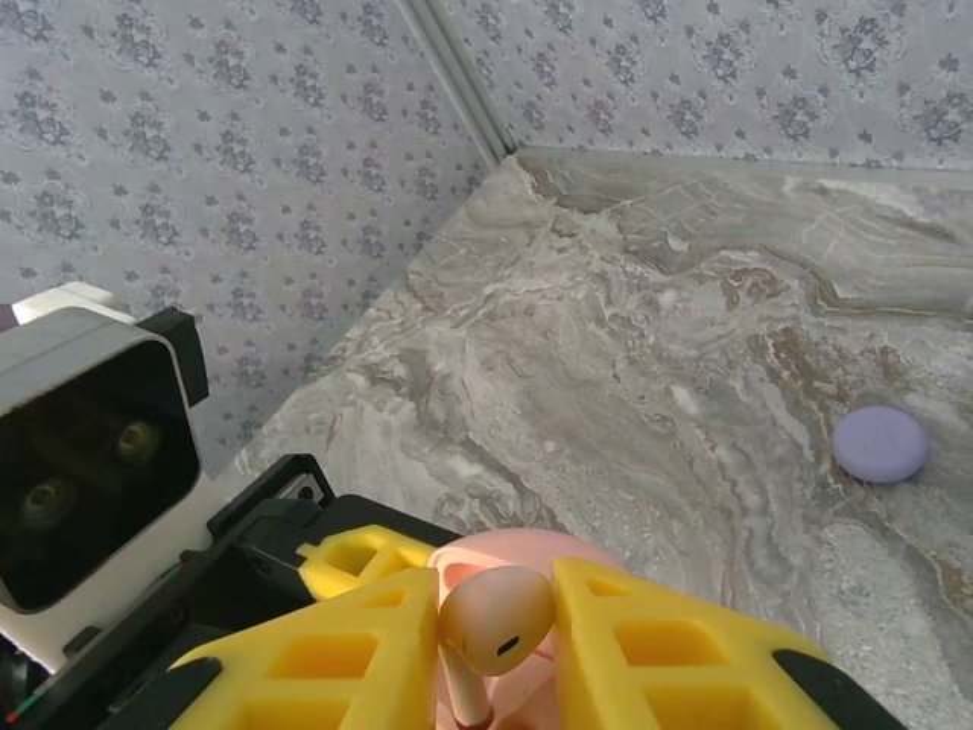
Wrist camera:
(1) If the pink earbud at pixel column 493, row 616 were perfectly sharp in this shot, would any blur on the lavender disc come from it being behind the focus or in front of the focus?
Solution: Behind the focus.
(2) Which side of the pink earbud at pixel column 493, row 616 needs a block so the lavender disc can't slide sideways into it, right or left, from the camera's view?
Solution: Right.
(3) If a tracker's offset is estimated x minus true x (rightward positive), and it put the estimate on the pink earbud at pixel column 493, row 616 when the truth was the lavender disc, is the offset positive or negative?
Solution: Negative.
